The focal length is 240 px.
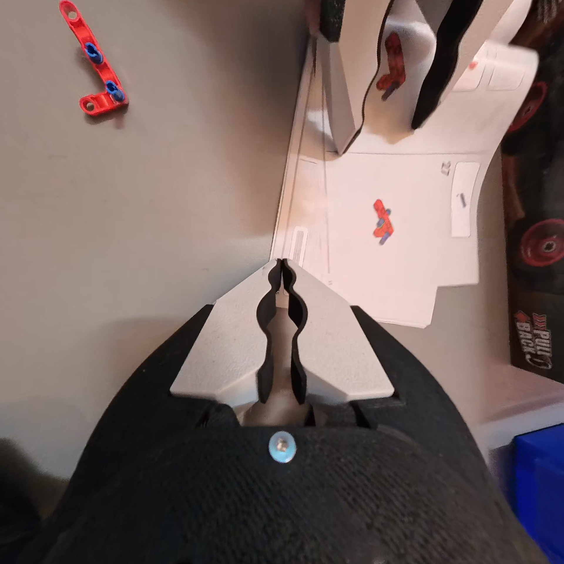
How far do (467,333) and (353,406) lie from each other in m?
0.181

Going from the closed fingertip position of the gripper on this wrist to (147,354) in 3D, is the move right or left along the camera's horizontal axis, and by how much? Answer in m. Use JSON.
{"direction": "left", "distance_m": 0.083}

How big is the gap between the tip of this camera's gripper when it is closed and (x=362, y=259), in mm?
59

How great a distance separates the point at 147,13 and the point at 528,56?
0.737ft

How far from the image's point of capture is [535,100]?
160 mm

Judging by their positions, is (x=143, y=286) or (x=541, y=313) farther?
(x=541, y=313)

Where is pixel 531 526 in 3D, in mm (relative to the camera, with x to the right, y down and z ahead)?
(197, 193, 187)

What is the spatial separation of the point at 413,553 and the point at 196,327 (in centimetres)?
7.4

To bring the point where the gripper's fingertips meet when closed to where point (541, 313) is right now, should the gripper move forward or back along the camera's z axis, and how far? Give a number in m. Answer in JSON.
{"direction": "forward", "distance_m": 0.020}

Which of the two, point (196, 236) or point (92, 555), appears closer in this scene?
point (92, 555)

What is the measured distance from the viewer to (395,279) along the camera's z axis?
17.3cm

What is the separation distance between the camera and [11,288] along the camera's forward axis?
0.130m

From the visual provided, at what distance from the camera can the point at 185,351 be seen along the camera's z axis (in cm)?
7.5

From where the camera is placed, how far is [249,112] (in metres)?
0.148

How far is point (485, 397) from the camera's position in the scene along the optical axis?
0.195 m

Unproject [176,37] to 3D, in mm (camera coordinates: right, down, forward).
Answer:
(-62, -142, 138)

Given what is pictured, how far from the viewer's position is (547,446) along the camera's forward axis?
187 mm

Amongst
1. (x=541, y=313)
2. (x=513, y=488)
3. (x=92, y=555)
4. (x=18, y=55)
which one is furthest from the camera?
(x=513, y=488)

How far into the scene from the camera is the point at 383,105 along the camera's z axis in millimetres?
157

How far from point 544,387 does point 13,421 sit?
15.27 inches

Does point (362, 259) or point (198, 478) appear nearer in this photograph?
point (198, 478)

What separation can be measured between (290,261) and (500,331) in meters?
0.194

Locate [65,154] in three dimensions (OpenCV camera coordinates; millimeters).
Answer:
(-120, -71, 131)

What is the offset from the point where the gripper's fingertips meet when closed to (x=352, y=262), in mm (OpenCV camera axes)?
(50, 1, 14)

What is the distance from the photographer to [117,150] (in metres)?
0.136

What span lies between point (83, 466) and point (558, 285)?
0.258 m

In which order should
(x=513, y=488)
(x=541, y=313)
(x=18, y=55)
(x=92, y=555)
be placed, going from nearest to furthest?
(x=92, y=555)
(x=18, y=55)
(x=541, y=313)
(x=513, y=488)
